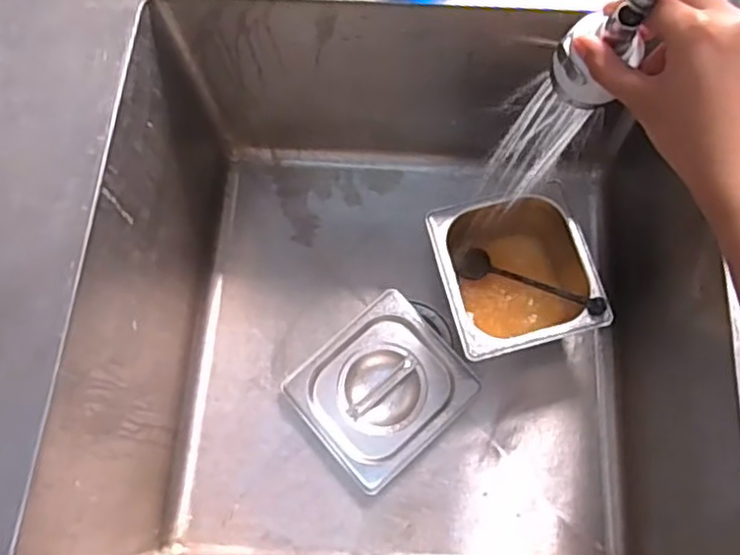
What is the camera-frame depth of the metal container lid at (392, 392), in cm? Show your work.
Edge pixels: (322, 446), (442, 338)
Actual size across the line of sight ≈ 19.3 cm
Size in the image = sqrt((442 - 322)^2 + (446 - 338)^2) = 161 px
Focal length ≈ 660 px
Depth = focal length * actual size / size in the image = 660 * 19.3 / 161 = 79.1 cm
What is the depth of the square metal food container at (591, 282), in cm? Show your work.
Edge pixels: (485, 200), (528, 349)
Actual size across the line of sight ≈ 18.0 cm
Size in the image = sqrt((528 - 485)^2 + (349 - 200)^2) = 155 px
Depth = focal length * actual size / size in the image = 660 * 18.0 / 155 = 76.6 cm
